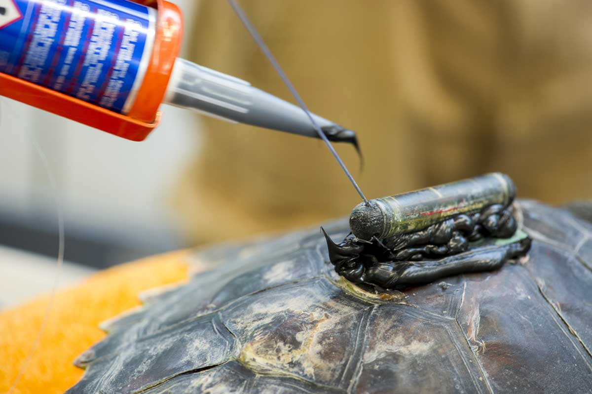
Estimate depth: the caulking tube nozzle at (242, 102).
It's roughly 31 cm from the lens.
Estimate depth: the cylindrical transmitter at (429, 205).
It's roughly 35 cm from the lens.
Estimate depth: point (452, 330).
It's roughly 33 cm from the lens.
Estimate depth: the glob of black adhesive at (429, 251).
It's roughly 35 cm from the lens.
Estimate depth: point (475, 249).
It's roughly 36 cm from the lens.
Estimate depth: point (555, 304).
It's roughly 36 cm from the lens.
